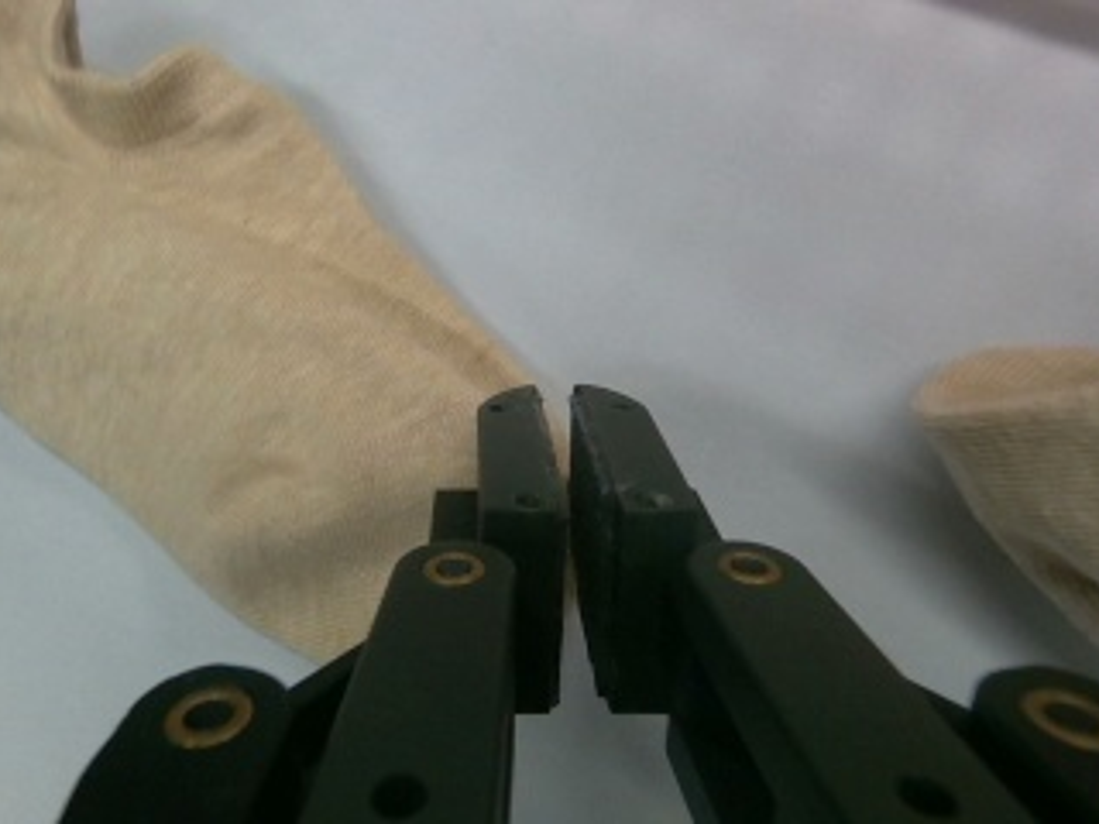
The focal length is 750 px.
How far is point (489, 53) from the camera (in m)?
0.146
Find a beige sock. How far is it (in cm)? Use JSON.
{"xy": [1076, 434], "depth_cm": 7.8}
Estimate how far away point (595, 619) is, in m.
0.084
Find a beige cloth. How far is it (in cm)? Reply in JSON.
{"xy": [111, 231], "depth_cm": 12.2}
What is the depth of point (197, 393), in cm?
11.0
